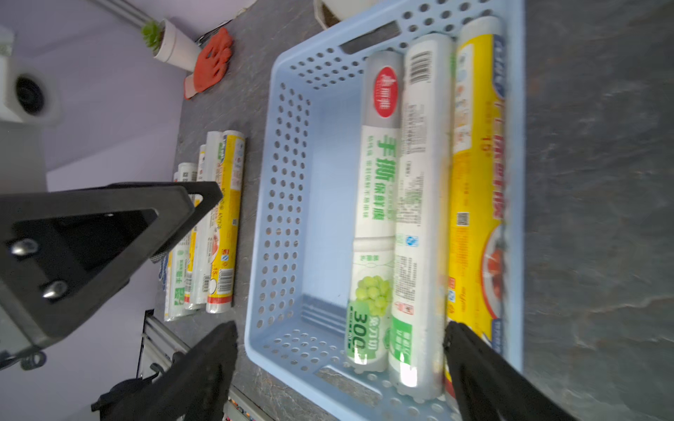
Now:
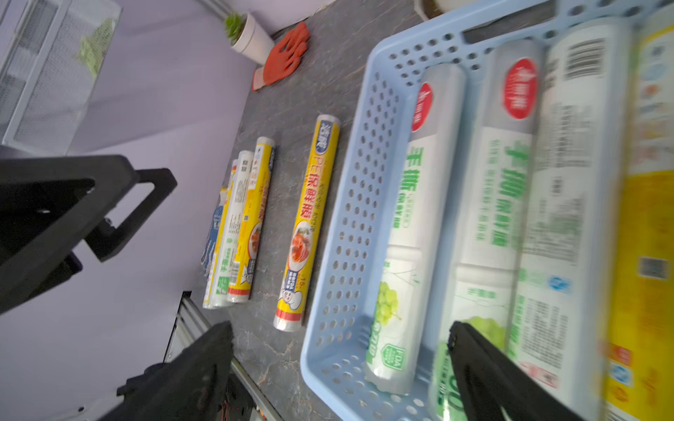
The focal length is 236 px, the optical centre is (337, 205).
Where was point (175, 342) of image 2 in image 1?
[145, 361]
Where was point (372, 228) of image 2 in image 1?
[300, 220]
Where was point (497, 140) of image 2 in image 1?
[372, 136]
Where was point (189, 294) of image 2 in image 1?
[151, 312]
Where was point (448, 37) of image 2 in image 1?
[330, 50]
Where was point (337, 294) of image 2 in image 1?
[272, 281]
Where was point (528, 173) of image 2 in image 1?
[395, 160]
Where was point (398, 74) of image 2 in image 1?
[303, 81]
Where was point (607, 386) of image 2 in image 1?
[446, 305]
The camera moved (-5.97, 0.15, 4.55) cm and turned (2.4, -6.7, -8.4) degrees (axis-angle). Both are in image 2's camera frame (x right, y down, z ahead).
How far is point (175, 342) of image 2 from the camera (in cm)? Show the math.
In image 1: (145, 361)
Lens distortion: small, but non-square pixels can throw off triangulation
Estimated depth ~ 61.2 cm
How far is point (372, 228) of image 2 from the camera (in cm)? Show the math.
In image 1: (300, 220)
Lens distortion: small
Corrected for the turn = (300, 220) rotated by (-2.4, 6.7, 8.4) degrees = (325, 226)
Disparity in x = 325 - 372 = -47 px
Pixels from centre = 325 - 337 = -12 px
Depth = (focal length * move right - pixels from centre * move ahead) / disparity = (236 * (-5.97) - (-12) * 4.55) / (-47) = (-1408.92 - (-54.6)) / (-47) = -1354.32 / (-47) = 28.8 cm
